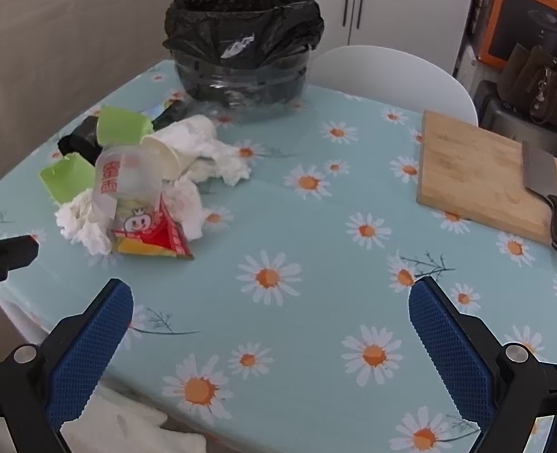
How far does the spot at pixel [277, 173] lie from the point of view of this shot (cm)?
approximately 45.8 cm
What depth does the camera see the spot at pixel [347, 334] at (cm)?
approximately 31.4 cm
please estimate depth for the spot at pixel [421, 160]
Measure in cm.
approximately 47.9 cm
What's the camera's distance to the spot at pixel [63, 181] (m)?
approximately 0.398 m
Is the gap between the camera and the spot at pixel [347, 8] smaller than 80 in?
yes
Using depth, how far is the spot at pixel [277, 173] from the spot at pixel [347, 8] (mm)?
approximately 1211 mm
